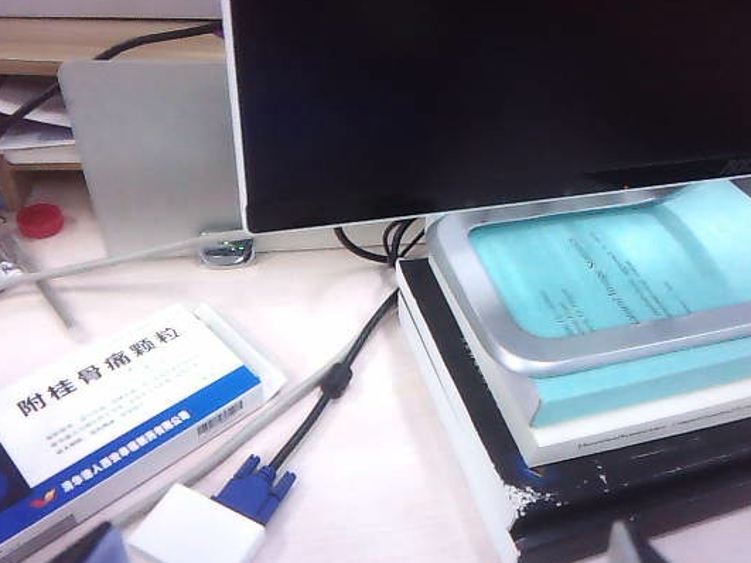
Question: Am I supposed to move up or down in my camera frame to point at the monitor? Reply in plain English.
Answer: Going by the hand-eye camera, the hand must shift toward the monitor up.

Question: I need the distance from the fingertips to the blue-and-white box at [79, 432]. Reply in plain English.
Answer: Measured from the fingertips, the blue-and-white box is 33.9 centimetres away.

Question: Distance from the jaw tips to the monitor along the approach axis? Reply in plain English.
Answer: The approach-axis offset between the TCP and the monitor is 19.6 centimetres.

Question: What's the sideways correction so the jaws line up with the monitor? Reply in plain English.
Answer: With respect to the gripper tips, the lateral displacement of the monitor is 0.6 centimetres right.

